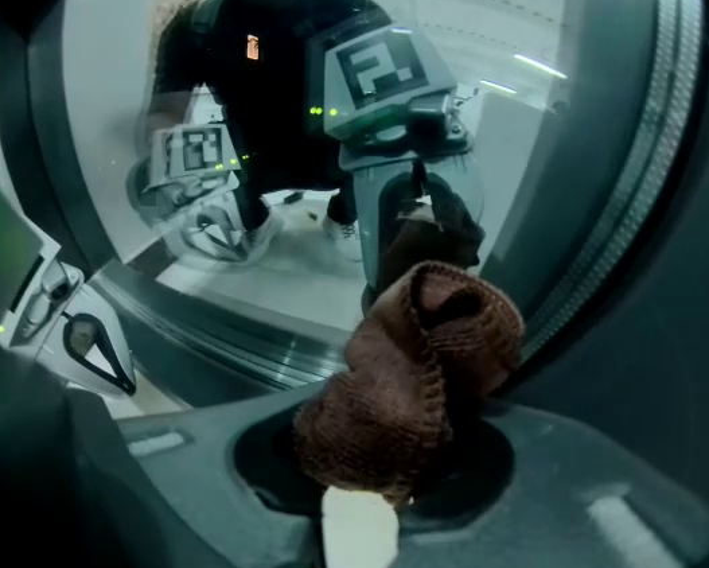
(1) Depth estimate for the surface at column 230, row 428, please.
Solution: It's about 0.054 m away.
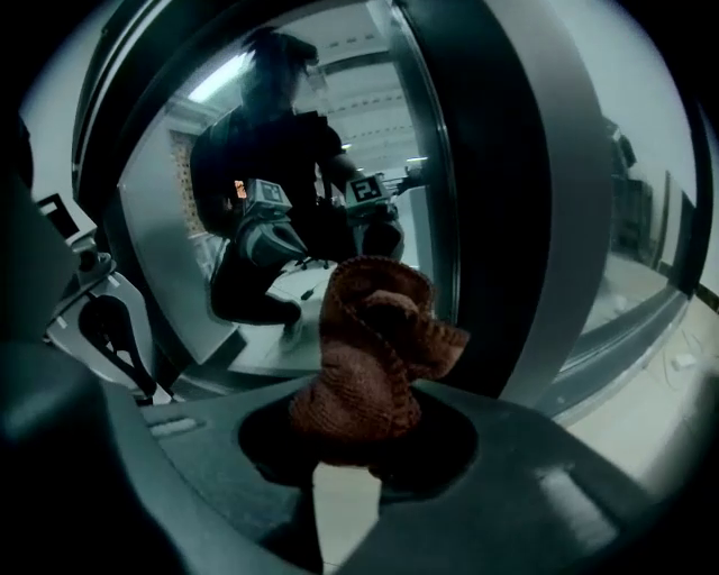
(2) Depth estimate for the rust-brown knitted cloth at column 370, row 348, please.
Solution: It's about 0.065 m away.
